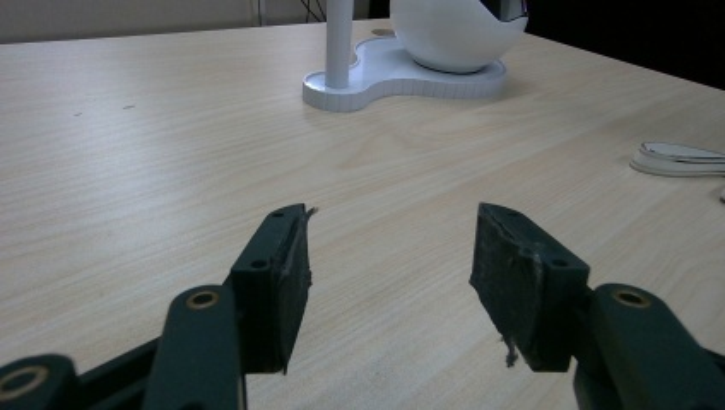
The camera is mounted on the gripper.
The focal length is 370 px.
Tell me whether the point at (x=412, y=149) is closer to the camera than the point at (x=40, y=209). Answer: no
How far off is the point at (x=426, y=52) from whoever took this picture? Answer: around 0.353 m
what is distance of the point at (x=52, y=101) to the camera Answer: around 0.283 m
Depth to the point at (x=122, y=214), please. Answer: around 0.191 m
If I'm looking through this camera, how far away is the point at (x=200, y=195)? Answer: around 0.209 m
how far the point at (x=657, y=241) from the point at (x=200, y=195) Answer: around 0.265 m
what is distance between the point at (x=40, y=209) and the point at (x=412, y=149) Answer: around 0.223 m
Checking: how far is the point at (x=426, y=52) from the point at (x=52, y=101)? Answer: around 0.315 m
